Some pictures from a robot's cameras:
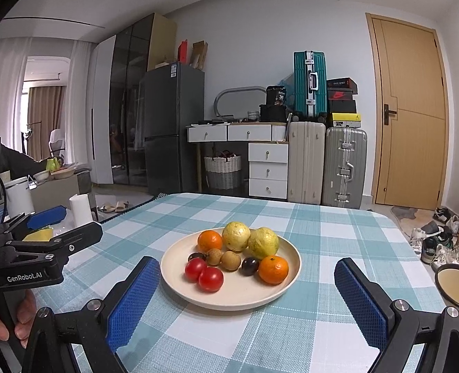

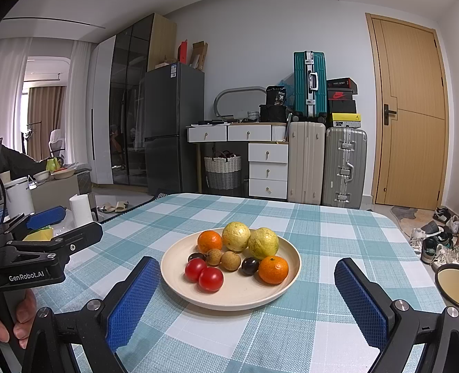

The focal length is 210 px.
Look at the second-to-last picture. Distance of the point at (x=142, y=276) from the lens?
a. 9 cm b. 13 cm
a

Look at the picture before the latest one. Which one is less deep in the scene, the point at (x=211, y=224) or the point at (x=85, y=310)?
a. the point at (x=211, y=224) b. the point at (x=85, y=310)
b

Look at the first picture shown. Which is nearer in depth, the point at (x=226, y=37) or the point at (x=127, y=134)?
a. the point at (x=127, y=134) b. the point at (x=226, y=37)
b

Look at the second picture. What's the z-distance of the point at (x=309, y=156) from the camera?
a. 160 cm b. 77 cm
a

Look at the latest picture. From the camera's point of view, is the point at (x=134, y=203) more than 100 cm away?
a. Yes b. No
a

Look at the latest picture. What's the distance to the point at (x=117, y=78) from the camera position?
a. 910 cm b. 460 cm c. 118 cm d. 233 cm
d

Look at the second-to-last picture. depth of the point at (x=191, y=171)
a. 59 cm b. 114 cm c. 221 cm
c

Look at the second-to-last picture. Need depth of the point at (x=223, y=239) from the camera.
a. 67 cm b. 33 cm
b

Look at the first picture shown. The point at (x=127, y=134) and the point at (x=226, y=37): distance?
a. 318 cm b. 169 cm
b

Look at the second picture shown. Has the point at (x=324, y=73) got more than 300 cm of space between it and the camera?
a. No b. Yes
a

